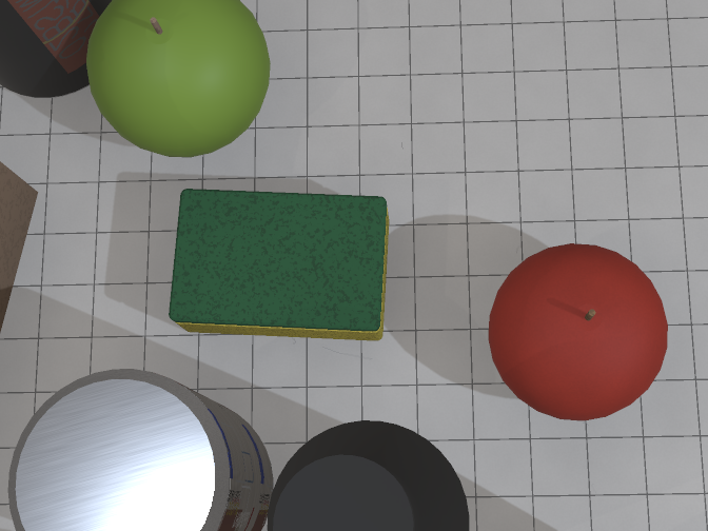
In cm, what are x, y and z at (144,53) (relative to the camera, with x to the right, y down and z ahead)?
(-8.3, -8.4, 43.5)

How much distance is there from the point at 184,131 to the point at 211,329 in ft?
0.278

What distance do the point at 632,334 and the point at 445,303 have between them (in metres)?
0.096

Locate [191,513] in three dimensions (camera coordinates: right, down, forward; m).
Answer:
(-0.053, 0.080, 0.354)

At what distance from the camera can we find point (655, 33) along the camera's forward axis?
49.6 cm

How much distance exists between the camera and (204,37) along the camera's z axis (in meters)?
0.437

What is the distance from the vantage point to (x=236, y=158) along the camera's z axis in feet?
1.630

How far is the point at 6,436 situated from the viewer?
0.476 metres

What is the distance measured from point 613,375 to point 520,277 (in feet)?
0.170

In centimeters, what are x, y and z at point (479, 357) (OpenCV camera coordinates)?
(5.4, 4.0, 46.9)

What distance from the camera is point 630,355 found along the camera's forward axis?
405mm

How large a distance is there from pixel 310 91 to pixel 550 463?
198 mm

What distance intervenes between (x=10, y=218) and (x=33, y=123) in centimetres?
5.5

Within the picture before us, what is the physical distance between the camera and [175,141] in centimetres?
45.2

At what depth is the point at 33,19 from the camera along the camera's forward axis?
0.437 meters

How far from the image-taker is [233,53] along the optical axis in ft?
1.451

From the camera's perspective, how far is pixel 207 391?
18.67 inches

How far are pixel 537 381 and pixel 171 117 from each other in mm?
179
